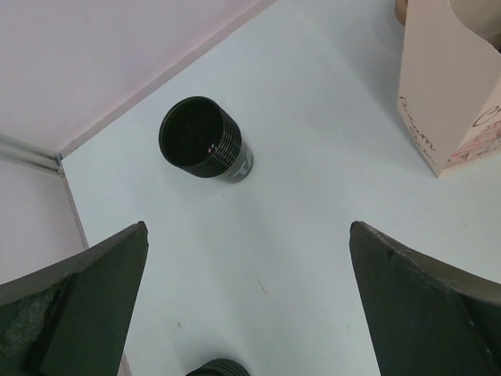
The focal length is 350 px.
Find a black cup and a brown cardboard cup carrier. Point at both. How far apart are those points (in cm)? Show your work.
Black cup: at (201, 141), depth ≈ 48.3 cm
Brown cardboard cup carrier: at (464, 95), depth ≈ 26.3 cm
Gap in the image plane ≈ 23.2 cm
Depth gap = 48.3 − 26.3 = 22.0 cm
Straight-line distance = √(gap in the image plane² + depth gap²) = √(23.2² + 22.0²) = 32.0 cm
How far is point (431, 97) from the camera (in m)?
0.33
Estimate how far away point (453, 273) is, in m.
0.09
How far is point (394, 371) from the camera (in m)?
0.10
